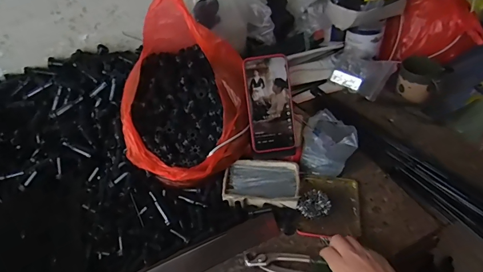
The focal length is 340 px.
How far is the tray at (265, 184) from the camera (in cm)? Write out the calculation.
Edge pixels: (222, 182), (299, 185)
True size parallel to the image plane ~ 13.3 cm
Size in pixels = sqrt((299 - 222)**2 + (185 - 182)**2) = 77 px
Distance = focal length * true size / size in pixels = 340 * 13.3 / 77 = 58.7 cm
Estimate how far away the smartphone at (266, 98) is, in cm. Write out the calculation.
Edge pixels: (263, 55), (275, 152)
True size parallel to the image plane ~ 16.8 cm
Size in pixels = sqrt((275 - 263)**2 + (152 - 55)**2) = 98 px
Distance = focal length * true size / size in pixels = 340 * 16.8 / 98 = 58.3 cm
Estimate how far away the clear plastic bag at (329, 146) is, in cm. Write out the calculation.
Edge pixels: (326, 108), (326, 176)
True size parallel to the image plane ~ 12.6 cm
Size in pixels = 176 - 108 = 68 px
Distance = focal length * true size / size in pixels = 340 * 12.6 / 68 = 63.0 cm
